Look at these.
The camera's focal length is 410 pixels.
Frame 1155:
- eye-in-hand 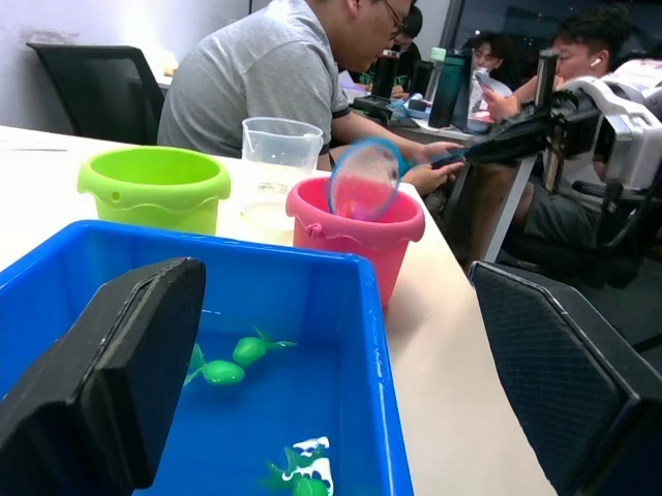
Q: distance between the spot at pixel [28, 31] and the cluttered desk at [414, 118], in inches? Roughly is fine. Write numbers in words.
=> forty-three inches
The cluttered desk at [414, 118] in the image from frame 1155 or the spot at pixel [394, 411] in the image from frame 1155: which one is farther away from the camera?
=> the cluttered desk at [414, 118] in the image from frame 1155
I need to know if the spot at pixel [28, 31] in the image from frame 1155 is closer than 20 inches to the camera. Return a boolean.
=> false
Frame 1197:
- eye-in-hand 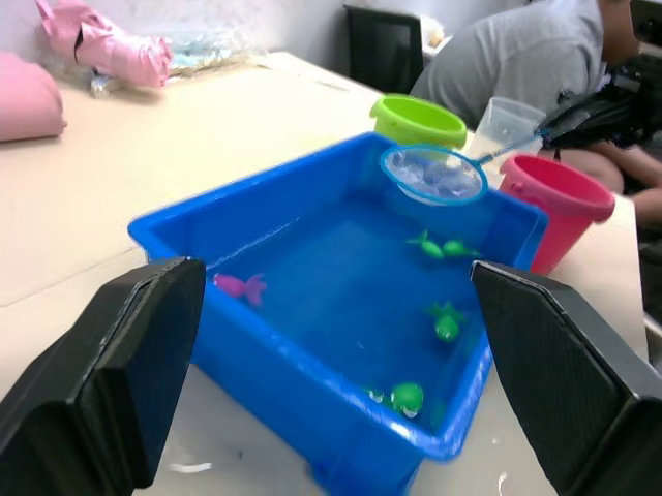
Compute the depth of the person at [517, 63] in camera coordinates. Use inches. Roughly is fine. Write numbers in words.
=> thirty-five inches
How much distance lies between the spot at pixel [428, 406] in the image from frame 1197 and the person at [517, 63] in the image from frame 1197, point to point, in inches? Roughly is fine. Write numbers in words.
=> thirty-six inches
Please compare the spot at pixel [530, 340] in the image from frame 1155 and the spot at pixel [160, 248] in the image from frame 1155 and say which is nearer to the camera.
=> the spot at pixel [530, 340] in the image from frame 1155
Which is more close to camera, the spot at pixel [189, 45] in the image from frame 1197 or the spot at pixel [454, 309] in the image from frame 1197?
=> the spot at pixel [454, 309] in the image from frame 1197
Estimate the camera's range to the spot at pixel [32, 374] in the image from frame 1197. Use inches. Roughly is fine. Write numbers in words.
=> two inches
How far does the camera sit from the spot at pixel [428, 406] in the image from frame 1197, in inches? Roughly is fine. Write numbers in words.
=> ten inches
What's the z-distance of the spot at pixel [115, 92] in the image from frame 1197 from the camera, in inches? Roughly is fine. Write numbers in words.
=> twenty-four inches
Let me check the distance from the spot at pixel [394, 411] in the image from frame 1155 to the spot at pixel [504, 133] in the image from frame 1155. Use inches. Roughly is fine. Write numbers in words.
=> eleven inches
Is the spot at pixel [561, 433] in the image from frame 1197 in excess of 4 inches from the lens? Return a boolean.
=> false
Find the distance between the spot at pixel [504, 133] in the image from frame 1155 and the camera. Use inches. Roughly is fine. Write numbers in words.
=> fourteen inches
